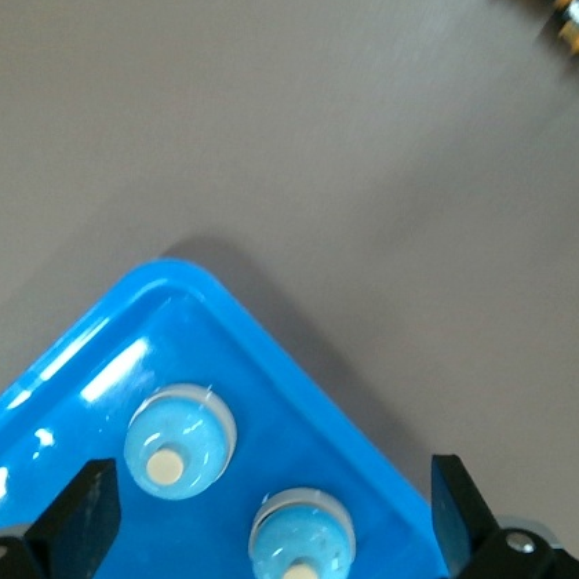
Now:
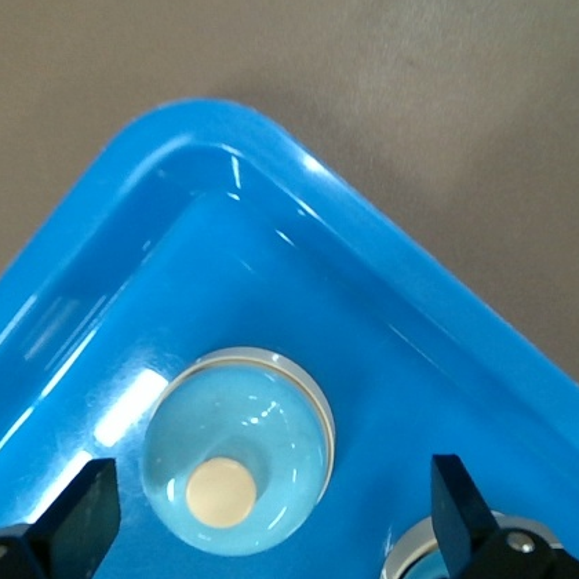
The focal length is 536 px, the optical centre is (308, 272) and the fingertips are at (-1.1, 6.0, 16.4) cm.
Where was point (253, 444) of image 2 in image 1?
[184, 443]
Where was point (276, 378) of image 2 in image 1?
[202, 408]
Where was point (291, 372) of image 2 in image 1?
[213, 403]
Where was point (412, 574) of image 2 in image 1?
[275, 515]
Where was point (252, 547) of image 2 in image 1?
[181, 496]
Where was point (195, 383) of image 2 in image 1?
[157, 407]
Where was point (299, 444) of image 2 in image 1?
[210, 444]
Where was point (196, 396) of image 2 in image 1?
[158, 414]
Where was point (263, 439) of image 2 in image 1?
[190, 441]
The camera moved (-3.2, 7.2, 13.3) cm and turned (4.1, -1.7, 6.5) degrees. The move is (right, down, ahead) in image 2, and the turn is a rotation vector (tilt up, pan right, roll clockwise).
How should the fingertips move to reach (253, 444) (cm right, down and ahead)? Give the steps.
Match in image 1: (184, 443)
Lens distortion: small
Without the rotation = (184, 443) rotated by (-4.1, 1.7, -6.5) degrees = (220, 498)
Shift in y = 498 - 444 = 54 px
Pixels from centre = 498 - 272 = 226 px
Depth = (focal length * move down - pixels from centre * move ahead) / shift = (536 * 7.2 - 226 * 13.3) / 54 = (3859.2 - 3005.8) / 54 = 853.4 / 54 = 15.8 cm
Right of the camera = (x - centre x) * depth / focal length = (253 - 308) * 15.8 / 536 = -1.6 cm
Down from the camera = (y - centre y) * depth / focal length = (444 - 272) * 15.8 / 536 = 5.1 cm
From the fingertips = (right, down, depth) - fingertips = (-1.6, 5.1, 15.8) - (-1.1, 6.0, 16.4) = (-0.5, -0.9, -0.6) cm
Between the fingers? yes
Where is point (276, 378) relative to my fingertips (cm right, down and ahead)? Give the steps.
Match in image 1: (202, 408)
Lens distortion: small
Without the rotation = (202, 408) rotated by (-4.1, 1.7, -6.5) degrees = (235, 459)
Shift in y = 459 - 378 = 81 px
Pixels from centre = 459 - 272 = 187 px
Depth = (focal length * move down - pixels from centre * move ahead) / shift = (536 * 7.2 - 187 * 13.3) / 81 = (3859.2 - 2487.1) / 81 = 1372.1 / 81 = 16.9 cm
Right of the camera = (x - centre x) * depth / focal length = (276 - 308) * 16.9 / 536 = -1.0 cm
Down from the camera = (y - centre y) * depth / focal length = (378 - 272) * 16.9 / 536 = 3.3 cm
From the fingertips = (right, down, depth) - fingertips = (-1.0, 3.3, 16.9) - (-1.1, 6.0, 16.4) = (0.1, -2.7, 0.5) cm
Between the fingers? no
